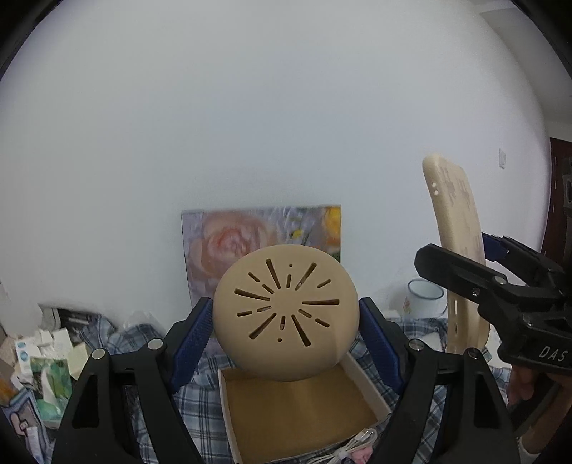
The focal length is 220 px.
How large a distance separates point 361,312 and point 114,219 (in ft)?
1.458

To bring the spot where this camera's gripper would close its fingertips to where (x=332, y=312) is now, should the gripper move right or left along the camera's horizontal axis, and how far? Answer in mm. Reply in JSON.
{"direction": "right", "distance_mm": 22}

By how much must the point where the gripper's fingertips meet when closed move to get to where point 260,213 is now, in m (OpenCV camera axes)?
(-0.044, -0.082, 0.247)

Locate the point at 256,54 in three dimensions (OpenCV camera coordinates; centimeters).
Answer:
(-5.6, -35.5, 30.2)

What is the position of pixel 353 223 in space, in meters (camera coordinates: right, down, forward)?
(0.143, -0.036, 0.452)

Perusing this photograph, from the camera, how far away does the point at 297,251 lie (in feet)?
0.402

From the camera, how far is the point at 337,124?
1.247 ft

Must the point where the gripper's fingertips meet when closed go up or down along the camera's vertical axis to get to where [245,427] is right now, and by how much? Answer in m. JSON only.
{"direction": "down", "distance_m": 0.258}

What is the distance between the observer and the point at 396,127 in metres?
0.409

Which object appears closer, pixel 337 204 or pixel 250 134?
pixel 250 134

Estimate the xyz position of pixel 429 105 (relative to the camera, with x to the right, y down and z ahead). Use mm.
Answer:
(386, -363, 411)

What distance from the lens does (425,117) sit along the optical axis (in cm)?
41.8

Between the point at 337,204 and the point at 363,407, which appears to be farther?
the point at 337,204

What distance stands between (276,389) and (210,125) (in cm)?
47.9

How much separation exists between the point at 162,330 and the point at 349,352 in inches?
15.70

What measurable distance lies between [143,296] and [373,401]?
19.12 inches

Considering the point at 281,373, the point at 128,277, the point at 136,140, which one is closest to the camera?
the point at 281,373

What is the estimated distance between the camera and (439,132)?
44.1 centimetres

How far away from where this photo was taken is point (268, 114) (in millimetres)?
348

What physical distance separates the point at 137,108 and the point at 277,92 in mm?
266

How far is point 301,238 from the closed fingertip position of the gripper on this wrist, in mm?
268

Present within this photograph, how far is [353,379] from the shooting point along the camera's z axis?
0.329 m

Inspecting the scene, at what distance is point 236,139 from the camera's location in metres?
0.349

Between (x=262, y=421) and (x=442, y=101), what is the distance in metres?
0.861

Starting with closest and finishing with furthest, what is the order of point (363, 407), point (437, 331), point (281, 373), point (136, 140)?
1. point (281, 373)
2. point (363, 407)
3. point (136, 140)
4. point (437, 331)

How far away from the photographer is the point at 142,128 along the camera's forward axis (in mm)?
298
